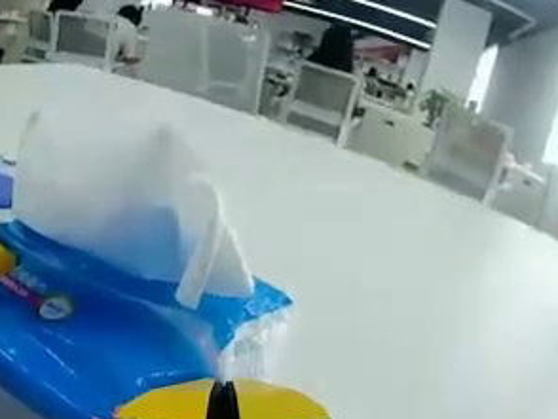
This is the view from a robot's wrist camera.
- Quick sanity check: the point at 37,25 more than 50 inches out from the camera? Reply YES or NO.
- YES
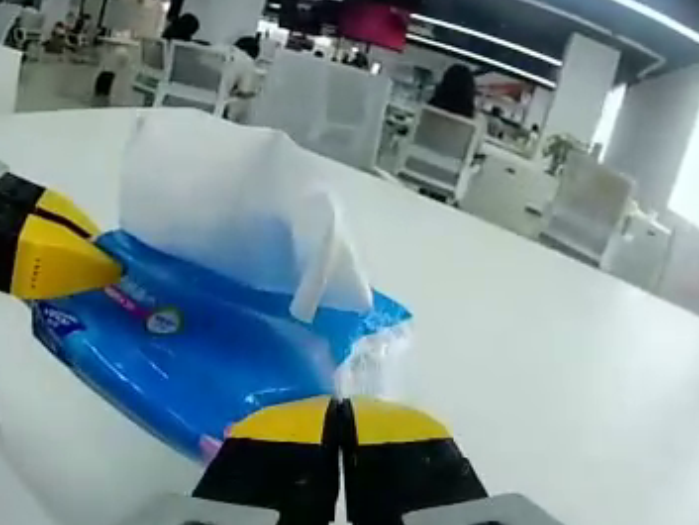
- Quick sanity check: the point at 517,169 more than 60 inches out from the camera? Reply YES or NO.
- YES
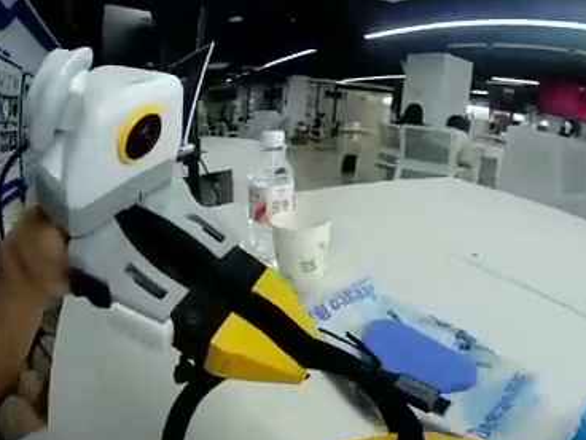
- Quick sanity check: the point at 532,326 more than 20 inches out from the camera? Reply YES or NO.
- NO
